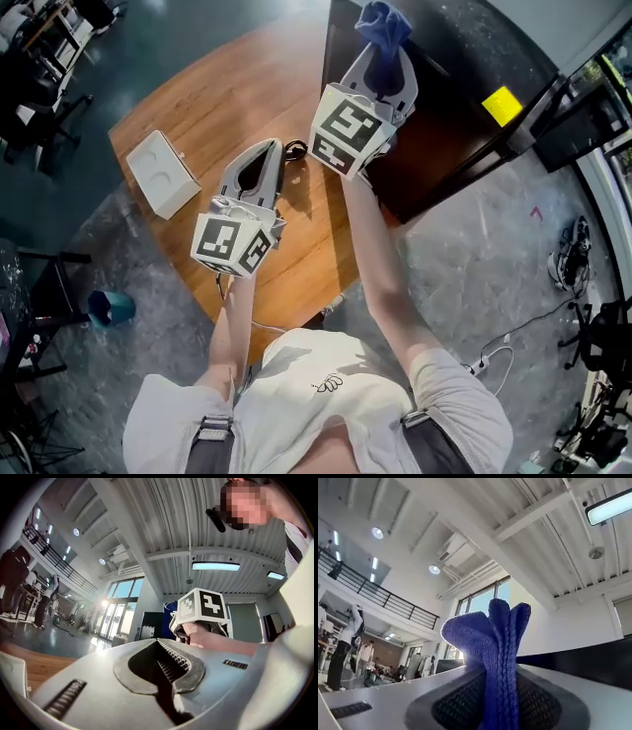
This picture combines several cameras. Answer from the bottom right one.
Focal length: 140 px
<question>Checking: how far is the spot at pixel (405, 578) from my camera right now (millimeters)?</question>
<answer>6506 millimeters</answer>
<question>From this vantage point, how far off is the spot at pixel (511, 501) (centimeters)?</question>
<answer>133 centimeters</answer>
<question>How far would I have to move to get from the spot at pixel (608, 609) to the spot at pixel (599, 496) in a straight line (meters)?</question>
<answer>1.90 meters</answer>
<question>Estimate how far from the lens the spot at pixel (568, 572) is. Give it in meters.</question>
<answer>2.02 meters</answer>
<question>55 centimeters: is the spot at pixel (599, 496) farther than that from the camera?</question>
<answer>yes</answer>
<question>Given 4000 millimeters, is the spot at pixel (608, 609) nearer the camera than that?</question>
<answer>yes</answer>
